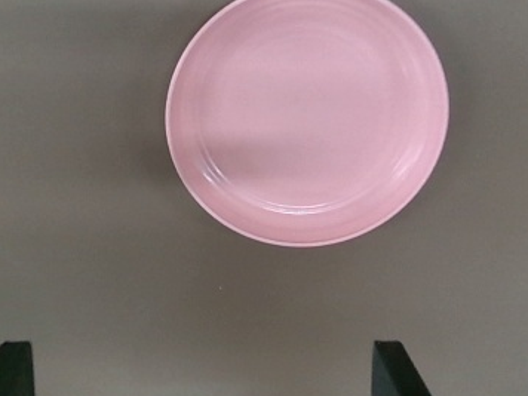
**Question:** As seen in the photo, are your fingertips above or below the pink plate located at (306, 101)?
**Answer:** below

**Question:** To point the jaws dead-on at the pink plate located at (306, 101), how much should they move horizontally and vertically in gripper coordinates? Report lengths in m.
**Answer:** 0.06 meters to the right; 0.07 meters up

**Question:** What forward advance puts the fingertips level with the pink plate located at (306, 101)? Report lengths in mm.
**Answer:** 265 millimeters

